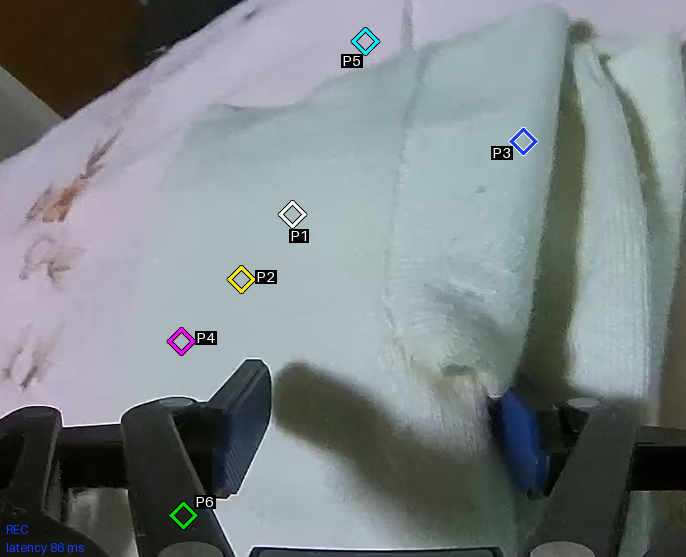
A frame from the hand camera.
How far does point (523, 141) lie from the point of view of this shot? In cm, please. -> 14.3
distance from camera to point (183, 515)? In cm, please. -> 6.6
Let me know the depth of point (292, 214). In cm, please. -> 16.3
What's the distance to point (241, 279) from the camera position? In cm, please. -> 16.5
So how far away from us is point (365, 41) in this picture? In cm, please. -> 30.6
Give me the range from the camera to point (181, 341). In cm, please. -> 17.2
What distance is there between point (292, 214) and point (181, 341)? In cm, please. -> 4.8
